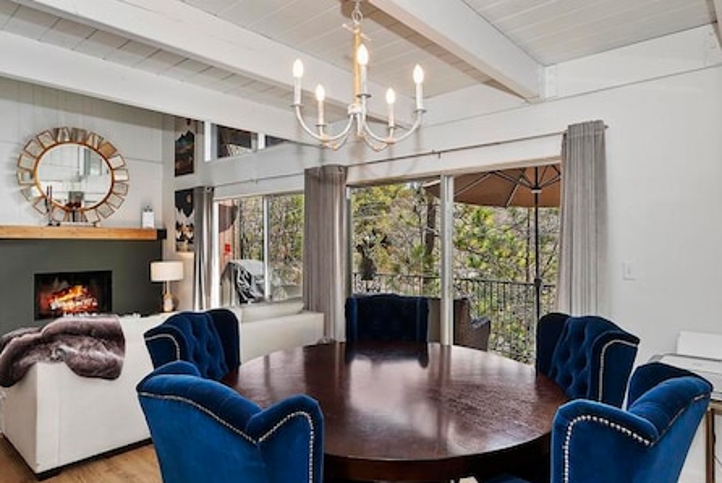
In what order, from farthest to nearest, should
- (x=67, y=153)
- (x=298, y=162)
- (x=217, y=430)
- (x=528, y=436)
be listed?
1. (x=67, y=153)
2. (x=298, y=162)
3. (x=528, y=436)
4. (x=217, y=430)

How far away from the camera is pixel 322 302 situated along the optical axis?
15.0 feet

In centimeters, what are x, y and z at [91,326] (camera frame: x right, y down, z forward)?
(-163, 52, 297)

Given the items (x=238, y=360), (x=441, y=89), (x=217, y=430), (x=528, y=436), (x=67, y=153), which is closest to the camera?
(x=217, y=430)

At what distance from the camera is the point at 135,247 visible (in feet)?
22.0

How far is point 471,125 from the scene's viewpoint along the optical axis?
3644 millimetres

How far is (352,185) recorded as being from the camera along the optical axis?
4.65 meters

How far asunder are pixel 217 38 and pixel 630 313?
2846 mm

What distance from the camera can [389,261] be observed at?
14.7 ft

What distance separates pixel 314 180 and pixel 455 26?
264 centimetres

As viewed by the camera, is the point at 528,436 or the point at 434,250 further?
the point at 434,250

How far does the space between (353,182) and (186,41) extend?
232 centimetres

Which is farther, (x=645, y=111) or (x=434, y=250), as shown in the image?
(x=434, y=250)

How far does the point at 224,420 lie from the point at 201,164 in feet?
19.5

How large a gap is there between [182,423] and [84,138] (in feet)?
20.5

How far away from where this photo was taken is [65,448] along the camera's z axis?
2837mm

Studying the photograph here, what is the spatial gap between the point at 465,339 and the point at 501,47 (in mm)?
2329

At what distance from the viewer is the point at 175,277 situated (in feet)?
20.8

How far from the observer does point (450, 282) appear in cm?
395

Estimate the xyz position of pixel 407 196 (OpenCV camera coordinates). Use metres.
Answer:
(0.42, -0.40, 4.32)

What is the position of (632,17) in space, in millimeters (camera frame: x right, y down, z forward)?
(1443, -1191, 2520)

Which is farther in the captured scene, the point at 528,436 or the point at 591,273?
the point at 591,273

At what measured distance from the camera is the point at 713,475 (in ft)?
7.66
